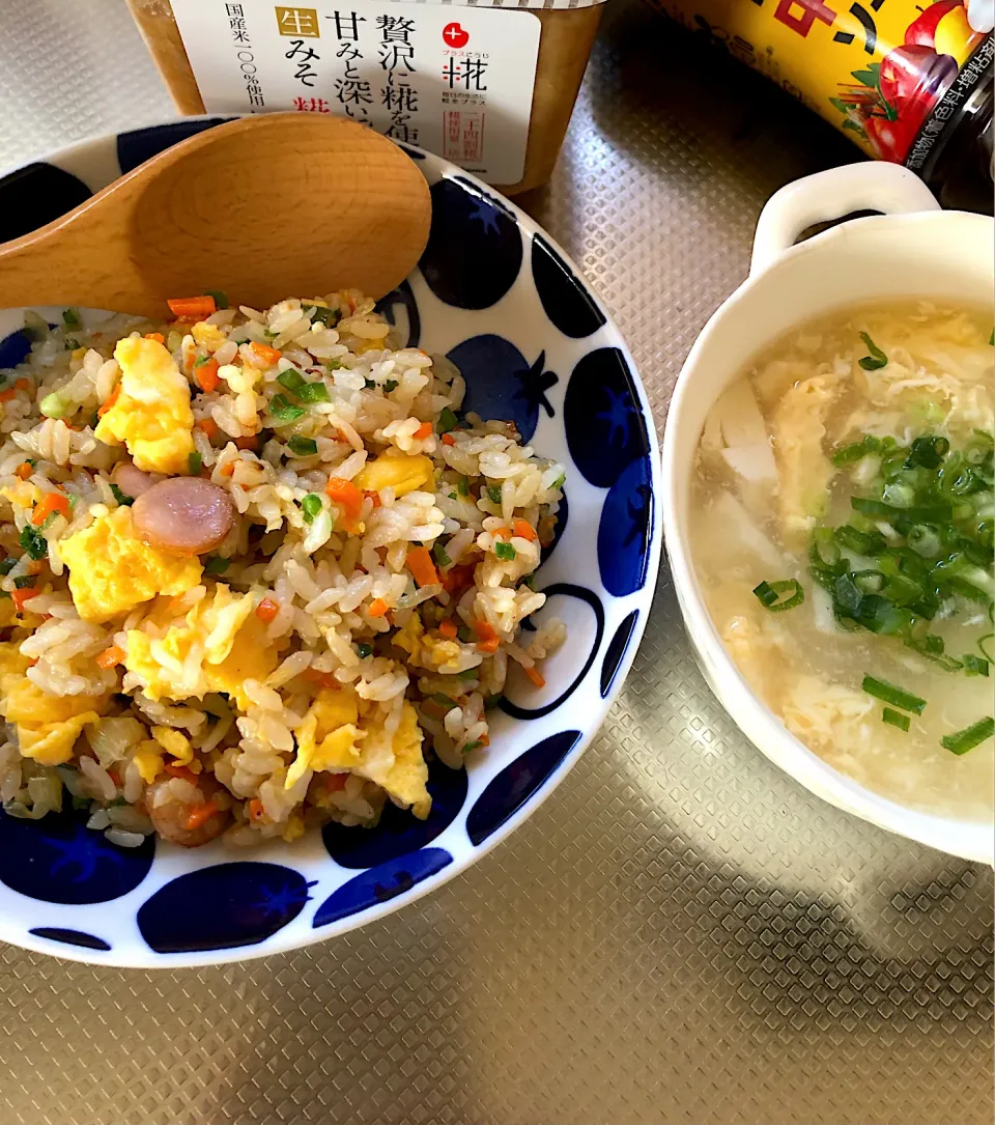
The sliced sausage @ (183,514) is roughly 0.7 inches across.
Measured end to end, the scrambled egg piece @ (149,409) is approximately 1.3 inches.
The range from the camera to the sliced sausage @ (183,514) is 13.1 inches.
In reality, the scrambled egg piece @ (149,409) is 0.9 inches wide.
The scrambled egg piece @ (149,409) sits 13.4 inches from the camera.
